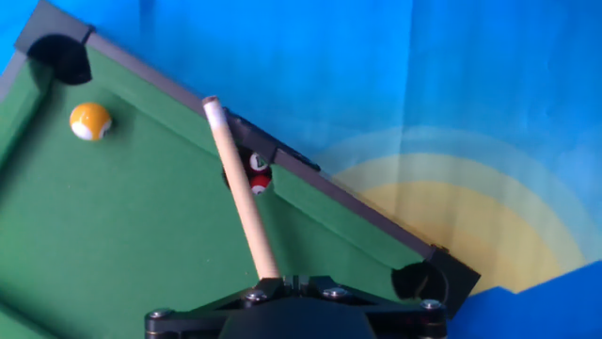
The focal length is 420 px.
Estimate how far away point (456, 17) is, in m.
0.354
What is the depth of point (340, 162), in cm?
36.2
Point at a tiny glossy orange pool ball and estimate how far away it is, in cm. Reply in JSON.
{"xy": [91, 120], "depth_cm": 28.3}
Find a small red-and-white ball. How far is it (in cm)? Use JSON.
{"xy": [260, 183], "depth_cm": 32.9}
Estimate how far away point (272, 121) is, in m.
0.360
